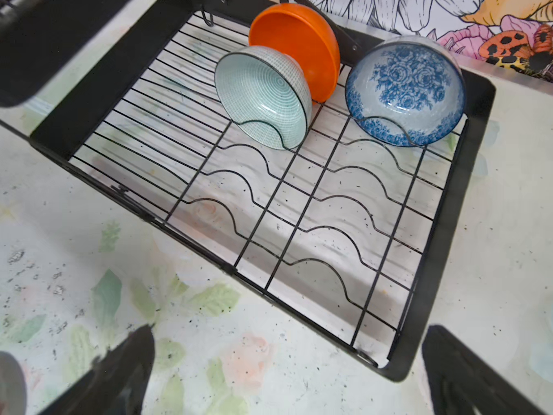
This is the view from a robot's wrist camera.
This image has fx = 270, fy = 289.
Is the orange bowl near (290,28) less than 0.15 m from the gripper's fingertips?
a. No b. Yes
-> a
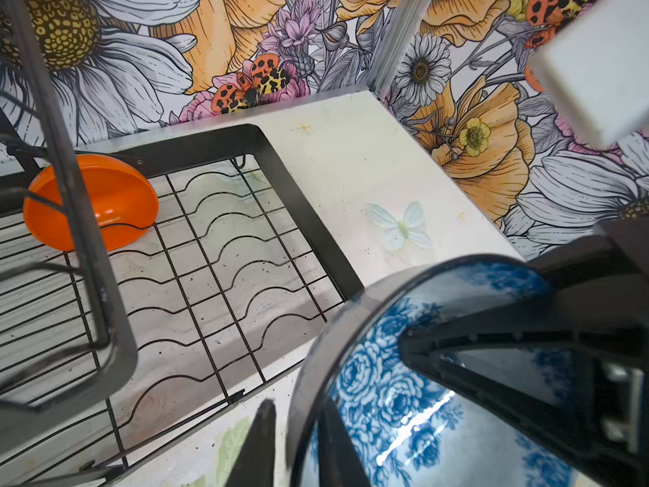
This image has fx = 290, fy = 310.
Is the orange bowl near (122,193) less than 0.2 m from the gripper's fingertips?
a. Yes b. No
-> b
